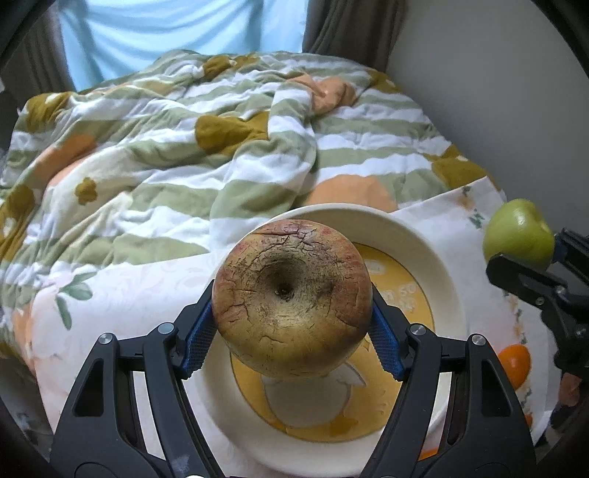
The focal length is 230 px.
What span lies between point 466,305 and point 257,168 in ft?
1.22

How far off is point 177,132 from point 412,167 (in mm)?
539

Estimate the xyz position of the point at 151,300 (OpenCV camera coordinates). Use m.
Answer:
(-0.113, 0.060, 0.148)

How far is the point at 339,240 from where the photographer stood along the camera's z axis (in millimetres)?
89

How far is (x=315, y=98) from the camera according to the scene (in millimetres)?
566

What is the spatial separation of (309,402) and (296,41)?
1.43m

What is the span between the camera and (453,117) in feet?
2.20

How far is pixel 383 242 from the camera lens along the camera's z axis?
175 millimetres

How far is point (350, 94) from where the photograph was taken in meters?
0.63

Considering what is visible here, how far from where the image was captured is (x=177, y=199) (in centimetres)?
39.4

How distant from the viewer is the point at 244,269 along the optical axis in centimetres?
8.2

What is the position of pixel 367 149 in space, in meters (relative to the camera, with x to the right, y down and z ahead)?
(0.191, -0.197, 0.542)

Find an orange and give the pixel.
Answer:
(515, 362)

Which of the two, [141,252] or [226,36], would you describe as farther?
[226,36]

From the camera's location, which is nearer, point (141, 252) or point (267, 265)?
point (267, 265)

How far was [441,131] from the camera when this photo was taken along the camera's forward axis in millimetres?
759

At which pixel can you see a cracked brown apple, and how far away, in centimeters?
[291,298], 7.7 centimeters

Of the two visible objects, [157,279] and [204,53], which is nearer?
[157,279]

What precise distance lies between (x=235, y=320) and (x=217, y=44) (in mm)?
1286
